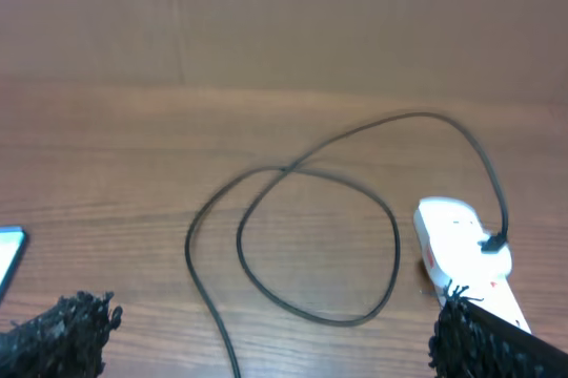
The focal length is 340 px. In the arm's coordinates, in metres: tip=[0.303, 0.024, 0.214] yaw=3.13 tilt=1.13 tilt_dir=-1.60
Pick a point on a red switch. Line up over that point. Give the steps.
Red switch: pixel (493, 284)
Going straight down, the gripper lands: below the image
Offset right in the image: about 0.214 m
Offset up in the image: about 0.103 m
Image right, in the arm's axes = (cos(yaw), sin(yaw)) = (cos(3.13), sin(3.13)) = (-1.000, 0.012)
Image up, in the arm's axes = (-sin(yaw), cos(yaw)) = (-0.012, -1.000)
Move = offset right * image right + offset up * image up = 0.214 * (-1.000, 0.012) + 0.103 * (-0.012, -1.000) = (-0.215, -0.100) m
Target = tip + move = (0.303, 0.024) + (-0.215, -0.100) = (0.088, -0.076) m
Length of the move = sqrt((-0.215)^2 + (-0.100)^2) = 0.237 m
Lined up to begin with (within 0.02 m)? 0.237 >= 0.02, so no
